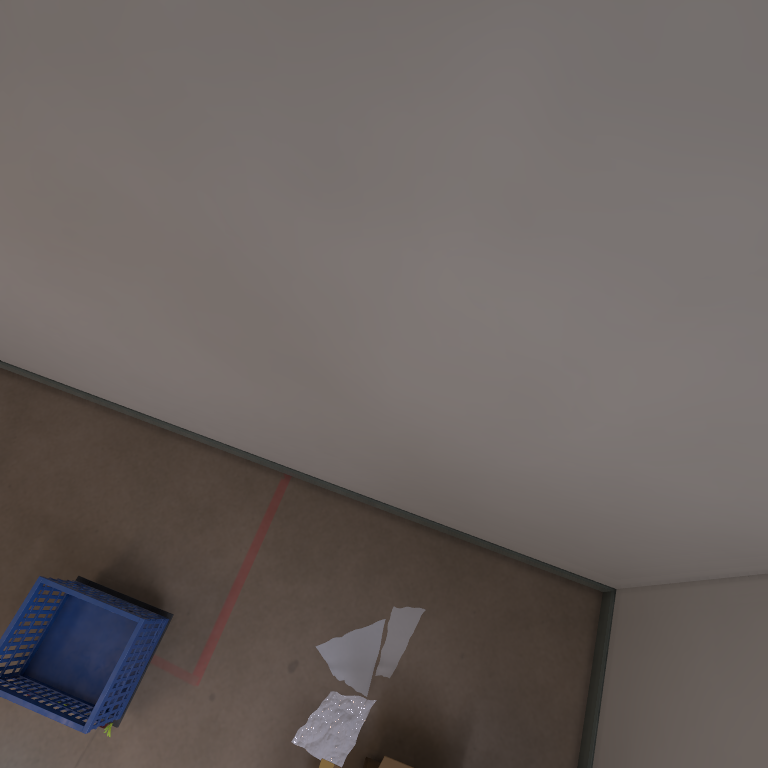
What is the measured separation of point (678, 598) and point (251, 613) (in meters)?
1.711

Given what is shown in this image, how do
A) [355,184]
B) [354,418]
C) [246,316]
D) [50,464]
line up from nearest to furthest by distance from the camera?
[355,184], [246,316], [354,418], [50,464]

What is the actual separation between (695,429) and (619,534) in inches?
30.92

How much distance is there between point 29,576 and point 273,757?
1.314 meters

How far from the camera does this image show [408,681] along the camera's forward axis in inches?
83.36

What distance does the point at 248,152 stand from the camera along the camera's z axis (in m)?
0.702

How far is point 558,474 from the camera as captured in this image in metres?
1.325

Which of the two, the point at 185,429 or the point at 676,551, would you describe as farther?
the point at 185,429

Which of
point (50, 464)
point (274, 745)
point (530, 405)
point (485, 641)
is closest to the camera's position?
point (530, 405)

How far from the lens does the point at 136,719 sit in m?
2.000

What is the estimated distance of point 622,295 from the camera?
69.4cm

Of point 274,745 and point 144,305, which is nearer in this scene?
point 144,305

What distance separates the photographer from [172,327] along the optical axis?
135.7 centimetres

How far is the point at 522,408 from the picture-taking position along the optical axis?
1.077 metres

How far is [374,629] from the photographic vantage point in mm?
2192

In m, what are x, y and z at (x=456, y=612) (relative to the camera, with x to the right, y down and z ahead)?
(0.328, 1.034, 2.244)

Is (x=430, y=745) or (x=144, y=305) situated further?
(x=430, y=745)

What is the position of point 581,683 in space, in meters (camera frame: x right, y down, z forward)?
(0.859, 1.302, 2.156)

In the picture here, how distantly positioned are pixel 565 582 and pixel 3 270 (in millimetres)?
2486

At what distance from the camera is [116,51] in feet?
2.064

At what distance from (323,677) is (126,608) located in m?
0.851

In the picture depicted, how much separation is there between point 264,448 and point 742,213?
1.970 m

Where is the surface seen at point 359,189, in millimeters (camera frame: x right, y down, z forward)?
(-34, -271, 690)
